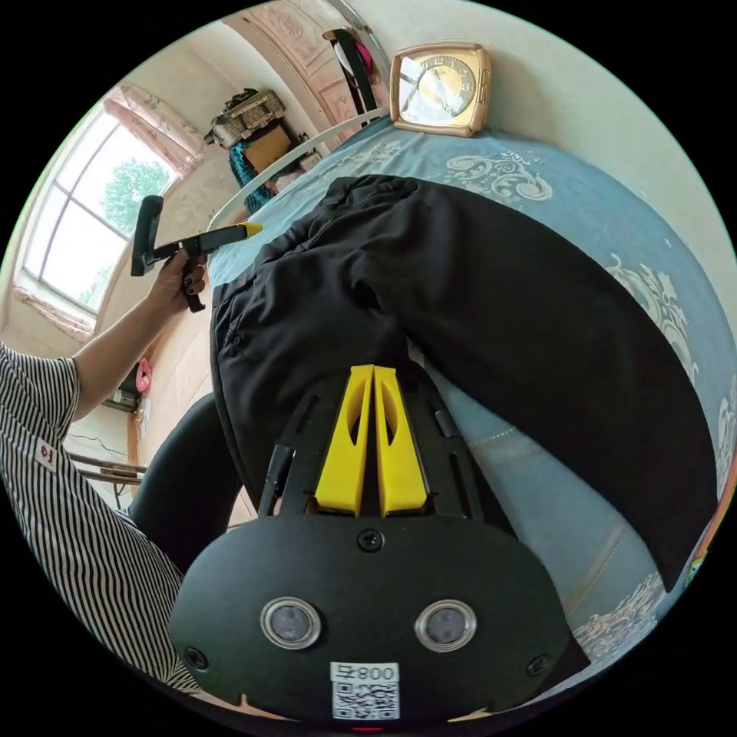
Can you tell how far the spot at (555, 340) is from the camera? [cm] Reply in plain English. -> Along the camera's viewing axis, the spot at (555, 340) is 15.3 centimeters out.
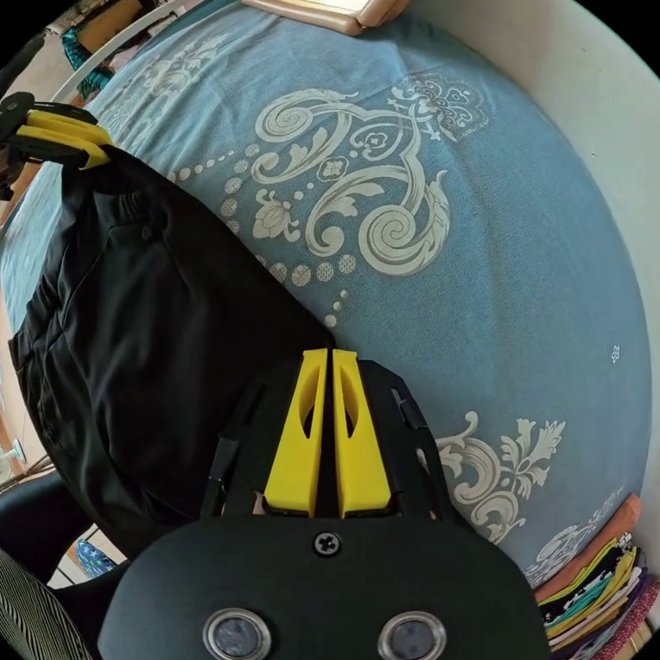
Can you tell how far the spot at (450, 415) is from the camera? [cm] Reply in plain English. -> Along the camera's viewing axis, the spot at (450, 415) is 18.0 centimeters out.
